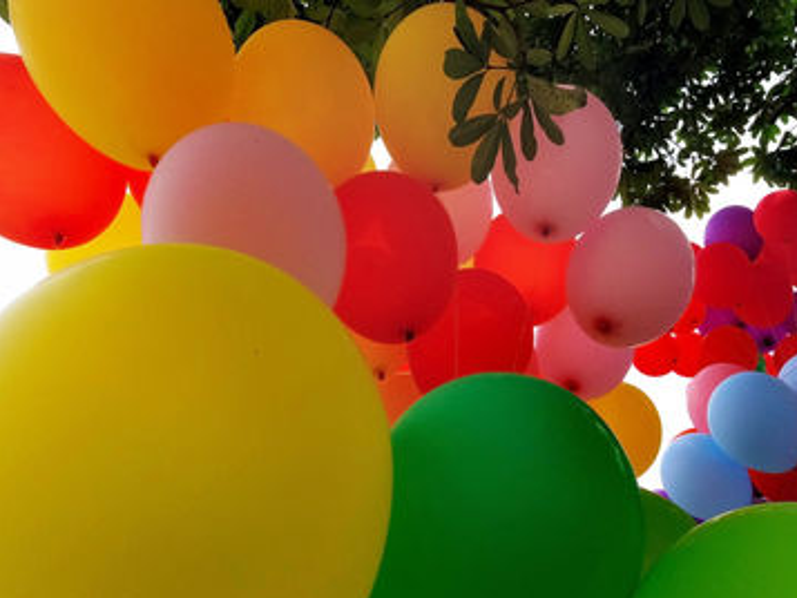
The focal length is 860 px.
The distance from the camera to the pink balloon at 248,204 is 42.9 inches.
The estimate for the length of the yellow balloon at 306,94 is 10.1 inches.
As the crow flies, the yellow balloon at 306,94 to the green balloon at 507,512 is 28.6 inches.
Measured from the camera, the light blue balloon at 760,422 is 75.0 inches away.
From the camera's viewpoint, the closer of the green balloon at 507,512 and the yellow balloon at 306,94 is the green balloon.
